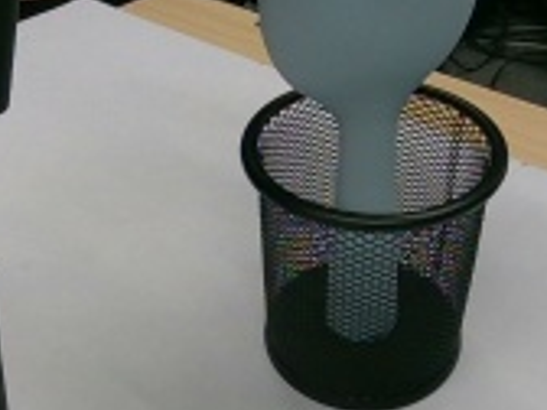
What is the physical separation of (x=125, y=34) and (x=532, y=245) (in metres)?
0.35

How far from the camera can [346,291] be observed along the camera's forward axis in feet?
0.76

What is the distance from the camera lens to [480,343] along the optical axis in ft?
0.97

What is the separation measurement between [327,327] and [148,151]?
0.21m

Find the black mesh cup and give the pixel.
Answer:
(376, 255)

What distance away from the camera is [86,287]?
331mm

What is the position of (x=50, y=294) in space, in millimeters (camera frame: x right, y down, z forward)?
(-104, 42, 329)

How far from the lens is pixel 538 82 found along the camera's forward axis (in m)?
1.72

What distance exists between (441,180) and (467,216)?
5.3cm

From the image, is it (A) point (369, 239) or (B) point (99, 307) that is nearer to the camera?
(A) point (369, 239)

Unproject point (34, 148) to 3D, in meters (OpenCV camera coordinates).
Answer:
(-0.143, -0.034, 0.428)

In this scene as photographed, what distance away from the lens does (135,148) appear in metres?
0.42

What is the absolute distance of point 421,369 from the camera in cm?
26.3

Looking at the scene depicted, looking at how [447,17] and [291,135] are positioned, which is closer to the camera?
[447,17]

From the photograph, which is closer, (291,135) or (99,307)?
(291,135)

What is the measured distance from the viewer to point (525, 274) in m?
0.33

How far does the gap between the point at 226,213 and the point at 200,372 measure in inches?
4.13

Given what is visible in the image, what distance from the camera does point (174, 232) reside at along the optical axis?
36.1 cm
